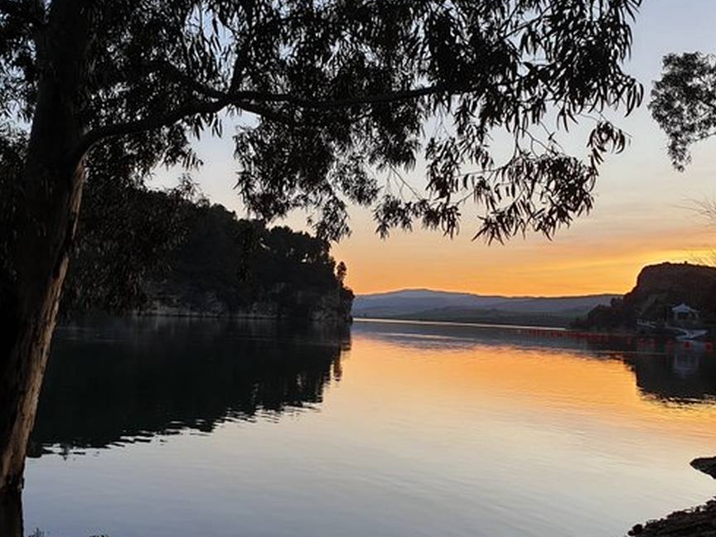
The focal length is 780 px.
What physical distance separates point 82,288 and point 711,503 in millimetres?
11511

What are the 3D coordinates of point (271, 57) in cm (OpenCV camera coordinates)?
(-110, -268, 977)

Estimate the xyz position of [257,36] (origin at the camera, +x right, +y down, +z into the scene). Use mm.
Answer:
(-1231, -2839, 9370)

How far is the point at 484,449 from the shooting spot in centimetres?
1908

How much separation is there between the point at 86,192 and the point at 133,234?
1144mm

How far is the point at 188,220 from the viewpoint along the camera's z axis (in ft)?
49.7

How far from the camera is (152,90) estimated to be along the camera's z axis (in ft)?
33.0

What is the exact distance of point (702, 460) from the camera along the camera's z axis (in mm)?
18801

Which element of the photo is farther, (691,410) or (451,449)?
(691,410)

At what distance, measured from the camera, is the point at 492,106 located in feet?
28.1

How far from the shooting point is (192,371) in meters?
37.1

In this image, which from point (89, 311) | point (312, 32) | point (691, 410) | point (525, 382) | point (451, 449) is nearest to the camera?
point (312, 32)

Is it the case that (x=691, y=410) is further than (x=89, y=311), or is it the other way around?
(x=691, y=410)

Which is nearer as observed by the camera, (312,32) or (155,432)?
(312,32)

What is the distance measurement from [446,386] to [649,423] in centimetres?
1142

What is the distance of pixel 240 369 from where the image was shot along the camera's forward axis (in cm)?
4026

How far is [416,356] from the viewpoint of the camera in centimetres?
6034

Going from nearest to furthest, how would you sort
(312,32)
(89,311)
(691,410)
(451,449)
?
(312,32), (89,311), (451,449), (691,410)

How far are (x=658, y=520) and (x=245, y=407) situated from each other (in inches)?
608

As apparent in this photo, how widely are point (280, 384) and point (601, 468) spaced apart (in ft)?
60.6

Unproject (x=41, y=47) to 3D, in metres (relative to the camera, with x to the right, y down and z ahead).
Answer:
(-4.19, -2.92, 10.05)

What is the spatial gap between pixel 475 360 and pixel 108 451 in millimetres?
45373

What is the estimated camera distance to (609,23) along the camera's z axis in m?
8.17
